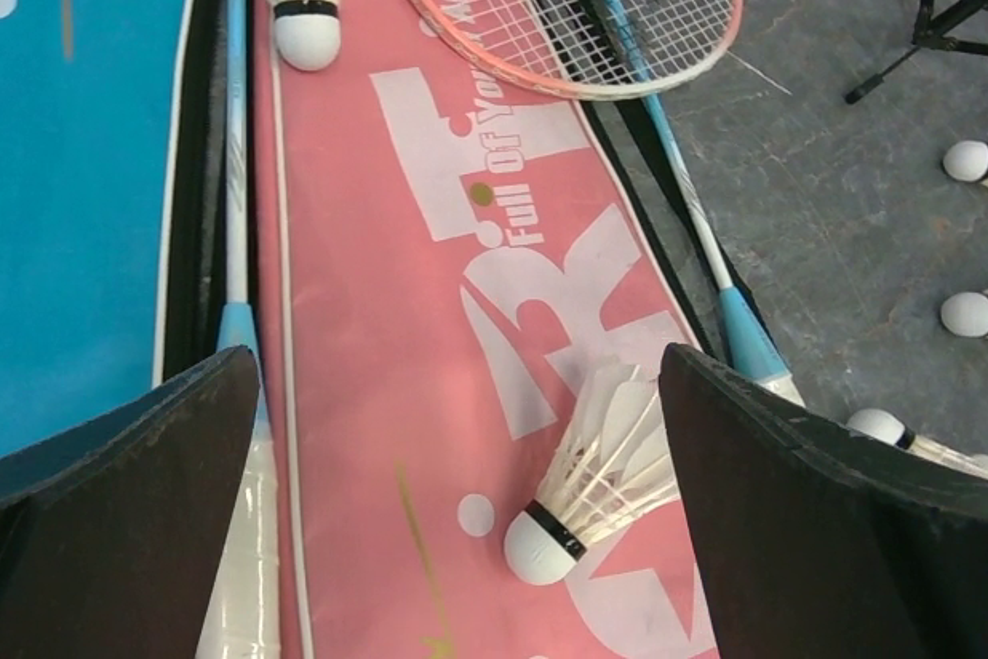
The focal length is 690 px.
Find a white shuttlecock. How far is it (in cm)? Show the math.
Position in the image: (585, 483)
Endpoints: (554, 456), (653, 508)
Size in the image = sqrt((653 - 554)^2 + (508 - 456)^2) = 112 px
Physical size: about 4.0 cm
Distance from the camera = focal length * physical size / size in the image = 690 * 4.0 / 112 = 24.6 cm
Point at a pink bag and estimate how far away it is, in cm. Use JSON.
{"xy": [419, 291], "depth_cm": 28.2}
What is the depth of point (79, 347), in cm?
22.8
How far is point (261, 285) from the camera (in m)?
0.259
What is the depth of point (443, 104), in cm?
31.4
